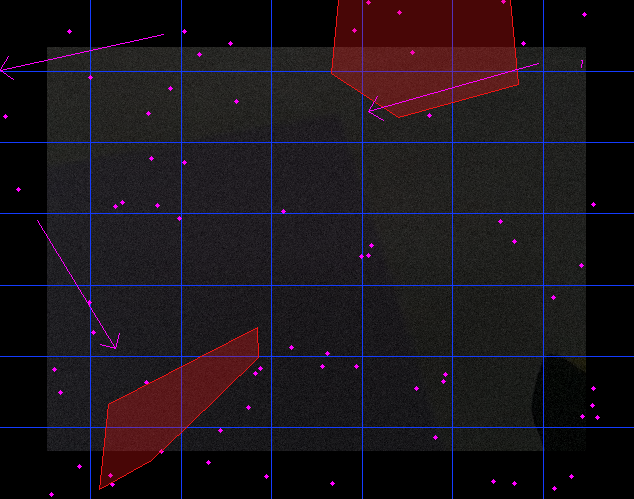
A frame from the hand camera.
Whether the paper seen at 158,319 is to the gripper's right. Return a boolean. False
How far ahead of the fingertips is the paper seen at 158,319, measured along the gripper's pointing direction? 8 centimeters.
